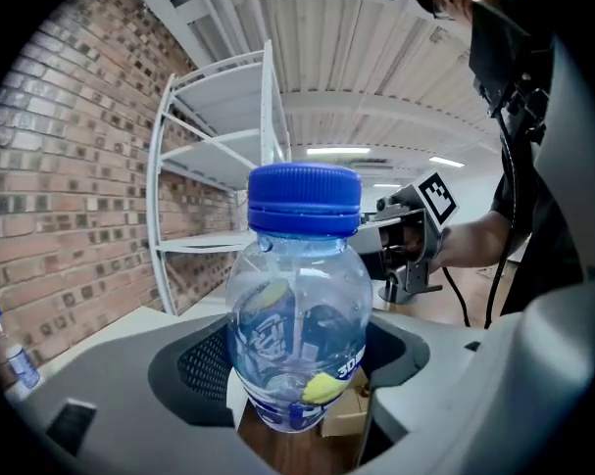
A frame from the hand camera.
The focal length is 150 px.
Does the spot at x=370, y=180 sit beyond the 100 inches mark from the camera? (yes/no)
yes
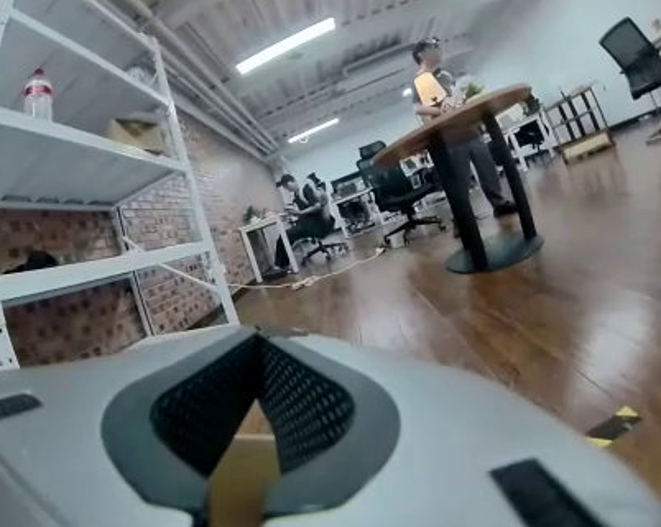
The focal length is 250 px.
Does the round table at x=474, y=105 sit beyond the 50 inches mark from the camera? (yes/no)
no
